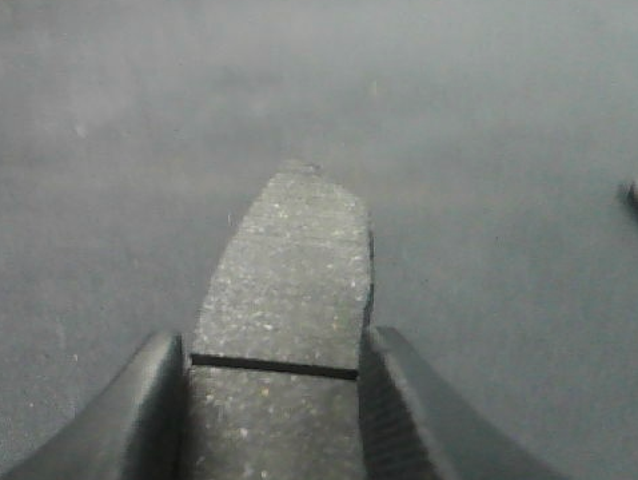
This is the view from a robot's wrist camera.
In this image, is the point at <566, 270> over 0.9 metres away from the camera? no
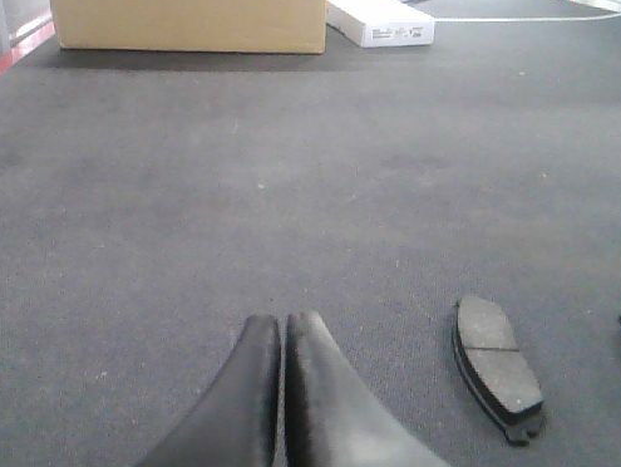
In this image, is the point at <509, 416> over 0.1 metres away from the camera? yes
